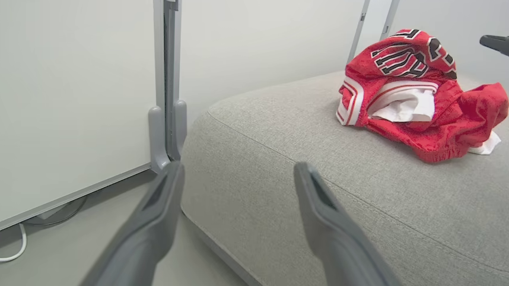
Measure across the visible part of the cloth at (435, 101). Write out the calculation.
Real span ≈ 20.4 cm
Edges: (349, 63), (493, 127)
Apparent span = sqrt((493 - 349)^2 + (127 - 63)^2) = 158 px
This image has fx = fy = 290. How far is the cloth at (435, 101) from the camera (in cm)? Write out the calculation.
Distance = focal length * real span / apparent span = 290 * 20.4 / 158 = 37.4 cm
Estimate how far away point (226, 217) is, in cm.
48.5
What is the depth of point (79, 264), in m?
0.598
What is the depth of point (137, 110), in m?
0.709
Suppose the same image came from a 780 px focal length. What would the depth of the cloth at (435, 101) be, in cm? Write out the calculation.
Distance = focal length * real span / apparent span = 780 * 20.4 / 158 = 100.7 cm
